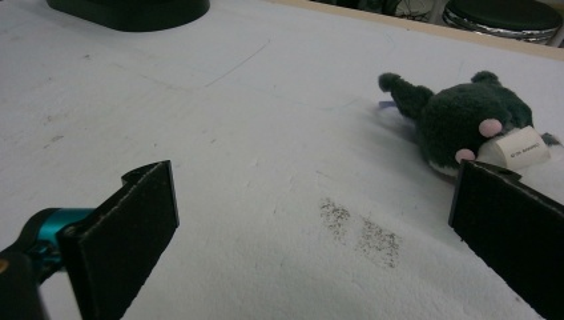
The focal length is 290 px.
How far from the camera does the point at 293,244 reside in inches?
6.46

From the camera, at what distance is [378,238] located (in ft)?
0.54

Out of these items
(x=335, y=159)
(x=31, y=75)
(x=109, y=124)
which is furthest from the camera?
(x=31, y=75)

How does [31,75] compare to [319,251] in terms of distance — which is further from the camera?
[31,75]

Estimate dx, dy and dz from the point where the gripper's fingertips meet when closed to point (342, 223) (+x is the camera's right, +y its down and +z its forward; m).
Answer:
(0.028, 0.031, 0.061)

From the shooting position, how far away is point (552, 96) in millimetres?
256

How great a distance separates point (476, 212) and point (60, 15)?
0.56 m

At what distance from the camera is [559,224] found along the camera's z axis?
0.06 m

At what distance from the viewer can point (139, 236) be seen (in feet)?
0.24

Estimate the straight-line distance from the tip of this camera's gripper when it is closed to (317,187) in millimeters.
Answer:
81

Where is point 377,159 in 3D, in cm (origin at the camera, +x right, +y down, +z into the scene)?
(6.9, 0.0, 20.8)

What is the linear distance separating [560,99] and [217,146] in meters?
0.30

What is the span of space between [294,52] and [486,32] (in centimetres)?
81.8

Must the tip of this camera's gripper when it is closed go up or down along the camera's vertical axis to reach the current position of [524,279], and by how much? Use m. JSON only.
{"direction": "down", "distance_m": 0.022}

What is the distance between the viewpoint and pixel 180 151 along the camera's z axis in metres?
0.22

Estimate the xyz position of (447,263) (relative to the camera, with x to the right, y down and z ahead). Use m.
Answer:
(0.089, 0.056, 0.155)

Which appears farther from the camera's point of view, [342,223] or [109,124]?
[109,124]

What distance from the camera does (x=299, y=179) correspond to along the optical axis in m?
0.20

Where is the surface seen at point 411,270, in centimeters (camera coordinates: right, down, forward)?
(6.9, 5.9, 15.3)

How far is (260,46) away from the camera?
334mm

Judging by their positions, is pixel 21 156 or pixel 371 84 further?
pixel 371 84

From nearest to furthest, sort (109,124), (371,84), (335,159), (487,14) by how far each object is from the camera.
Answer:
(335,159) → (109,124) → (371,84) → (487,14)

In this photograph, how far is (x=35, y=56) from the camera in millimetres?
331

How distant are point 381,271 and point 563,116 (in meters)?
0.22

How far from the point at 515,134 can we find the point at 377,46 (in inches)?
8.88

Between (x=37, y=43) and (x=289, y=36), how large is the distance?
0.31 meters

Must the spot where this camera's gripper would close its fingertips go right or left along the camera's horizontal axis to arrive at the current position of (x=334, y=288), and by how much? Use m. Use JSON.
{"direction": "right", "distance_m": 0.018}
